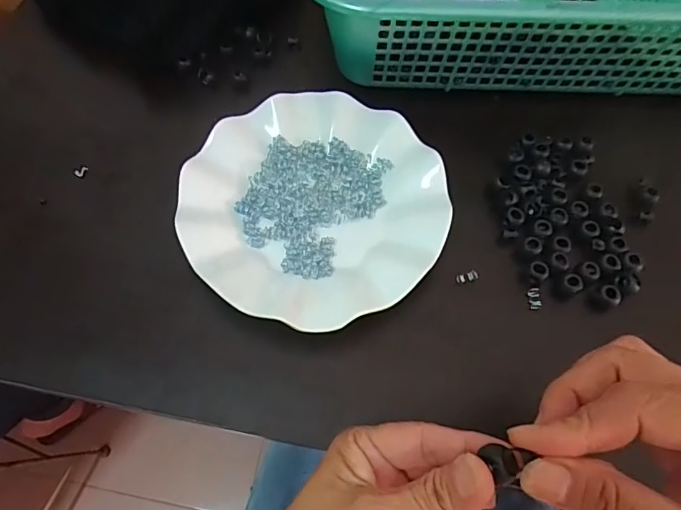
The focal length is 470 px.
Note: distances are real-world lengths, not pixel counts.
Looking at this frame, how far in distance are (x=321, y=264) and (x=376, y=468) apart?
0.140m

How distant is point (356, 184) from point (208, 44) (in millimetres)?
193

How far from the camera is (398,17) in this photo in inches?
12.88

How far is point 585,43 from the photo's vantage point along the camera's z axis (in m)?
0.347

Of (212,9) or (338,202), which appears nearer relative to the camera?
(338,202)

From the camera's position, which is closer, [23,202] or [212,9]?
[23,202]

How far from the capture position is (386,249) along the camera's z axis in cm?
32.9

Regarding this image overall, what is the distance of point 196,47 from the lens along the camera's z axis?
41.0 cm

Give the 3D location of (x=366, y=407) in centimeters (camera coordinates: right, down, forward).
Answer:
(1.7, 10.1, 31.4)

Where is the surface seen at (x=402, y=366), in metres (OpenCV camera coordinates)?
(0.041, 0.076, 0.322)

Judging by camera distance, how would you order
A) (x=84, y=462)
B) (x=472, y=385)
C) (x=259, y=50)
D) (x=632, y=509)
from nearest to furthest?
(x=632, y=509)
(x=472, y=385)
(x=259, y=50)
(x=84, y=462)

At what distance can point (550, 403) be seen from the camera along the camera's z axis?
0.199 m

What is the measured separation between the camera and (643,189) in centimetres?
35.1

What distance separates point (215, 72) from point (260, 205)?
0.146m

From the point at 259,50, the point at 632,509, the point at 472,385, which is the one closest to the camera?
the point at 632,509

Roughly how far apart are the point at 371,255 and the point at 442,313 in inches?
2.45

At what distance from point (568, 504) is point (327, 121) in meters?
0.290

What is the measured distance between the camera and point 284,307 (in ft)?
0.991

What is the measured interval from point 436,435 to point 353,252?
14.5cm

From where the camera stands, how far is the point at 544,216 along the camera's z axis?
0.342 meters

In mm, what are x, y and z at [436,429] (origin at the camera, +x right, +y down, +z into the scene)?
(43, 80, 217)

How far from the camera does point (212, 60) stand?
1.340 ft

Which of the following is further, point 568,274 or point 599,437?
point 568,274
